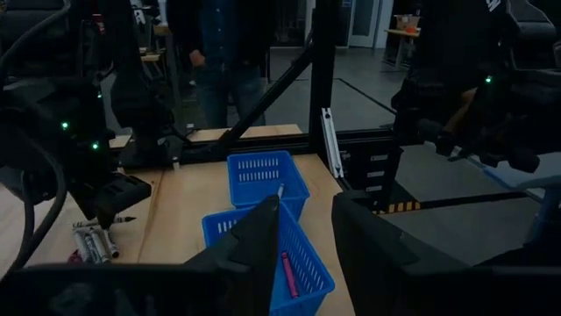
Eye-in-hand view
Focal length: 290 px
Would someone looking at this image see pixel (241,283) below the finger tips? Yes.
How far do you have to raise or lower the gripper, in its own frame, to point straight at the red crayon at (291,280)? Down by 19.6 centimeters.
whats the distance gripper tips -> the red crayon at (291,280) Around 26.3 centimeters.
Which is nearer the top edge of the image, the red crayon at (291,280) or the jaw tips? The jaw tips.
